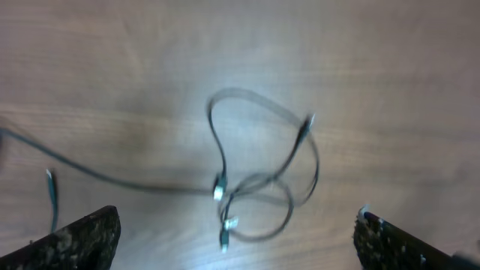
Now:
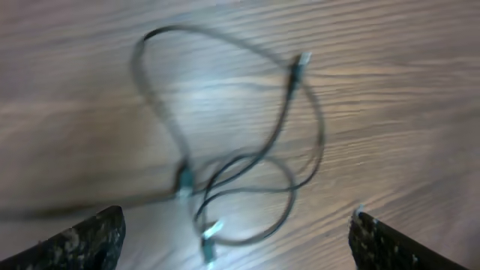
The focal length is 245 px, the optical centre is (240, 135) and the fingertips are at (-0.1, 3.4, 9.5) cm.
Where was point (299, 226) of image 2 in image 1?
[291, 237]
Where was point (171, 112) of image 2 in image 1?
[219, 140]
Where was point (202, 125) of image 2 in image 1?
[238, 152]
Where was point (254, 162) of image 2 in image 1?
[268, 182]
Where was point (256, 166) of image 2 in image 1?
[269, 185]
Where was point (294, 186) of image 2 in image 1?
[293, 205]
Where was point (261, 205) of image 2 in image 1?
[267, 213]
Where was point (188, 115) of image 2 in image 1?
[229, 144]
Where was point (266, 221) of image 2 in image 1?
[268, 227]
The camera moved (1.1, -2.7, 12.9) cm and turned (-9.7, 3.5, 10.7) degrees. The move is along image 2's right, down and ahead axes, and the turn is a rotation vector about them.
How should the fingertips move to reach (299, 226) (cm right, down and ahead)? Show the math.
Match in image 1: (291, 237)
Lens distortion: small
With the camera's turn undone = (291, 237) rotated by (9.7, -3.5, -10.7) degrees = (287, 181)
Shift in y = 181 - 226 = -45 px
Pixels from centre = 181 - 135 = 46 px
Depth = (focal length * move down - pixels from centre * move ahead) / shift = (245 * (-2.7) - 46 * 12.9) / (-45) = (-661.5 - 593.4) / (-45) = -1254.9 / (-45) = 27.9 cm
Right of the camera = (x - centre x) * depth / focal length = (299 - 240) * 27.9 / 245 = 6.7 cm
Down from the camera = (y - centre y) * depth / focal length = (226 - 135) * 27.9 / 245 = 10.4 cm
From the fingertips = (right, down, depth) - fingertips = (6.7, 10.4, 27.9) - (-0.1, 3.4, 9.5) = (6.8, 7.0, 18.4) cm
Would the fingertips close on that exact spot? no
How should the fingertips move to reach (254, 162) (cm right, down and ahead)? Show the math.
Match in image 1: (268, 182)
Lens distortion: small
With the camera's turn undone = (268, 182) rotated by (9.7, -3.5, -10.7) degrees = (257, 136)
Shift in y = 136 - 162 = -26 px
Pixels from centre = 136 - 135 = 1 px
Depth = (focal length * move down - pixels from centre * move ahead) / shift = (245 * (-2.7) - 1 * 12.9) / (-26) = (-661.5 - 12.9) / (-26) = -674.4 / (-26) = 25.9 cm
Right of the camera = (x - centre x) * depth / focal length = (254 - 240) * 25.9 / 245 = 1.5 cm
Down from the camera = (y - centre y) * depth / focal length = (162 - 135) * 25.9 / 245 = 2.9 cm
From the fingertips = (right, down, depth) - fingertips = (1.5, 2.9, 25.9) - (-0.1, 3.4, 9.5) = (1.6, -0.5, 16.4) cm
Would the fingertips close on that exact spot? no
